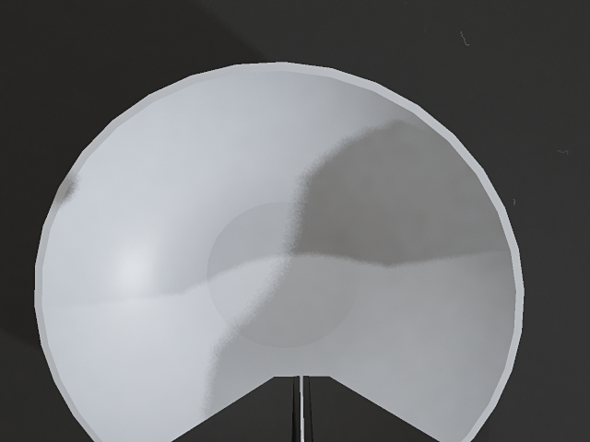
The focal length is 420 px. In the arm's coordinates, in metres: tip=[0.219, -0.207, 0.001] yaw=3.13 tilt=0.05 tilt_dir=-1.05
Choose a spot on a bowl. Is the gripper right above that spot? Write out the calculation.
Bowl: pixel (277, 257)
Where the gripper would land: (304, 274)
Gap right in the image ~ -0.013 m
Gap up in the image ~ 0.009 m
Image right, in the arm's axes = (cos(yaw), sin(yaw)) = (cos(3.13), sin(3.13)) = (-1.000, 0.012)
Image up, in the arm's axes = (-sin(yaw), cos(yaw)) = (-0.012, -1.000)
Move = gap right * image right + gap up * image up = -0.013 * (-1.000, 0.012) + 0.009 * (-0.012, -1.000) = (0.013, -0.009) m
Goal = tip + move = (0.219, -0.207) + (0.013, -0.009) = (0.232, -0.216) m
Distance to move = sqrt(0.013**2 + (-0.009)**2) = 0.016 m
Lined up (within 0.02 m)? 0.016 < 0.02, so yes
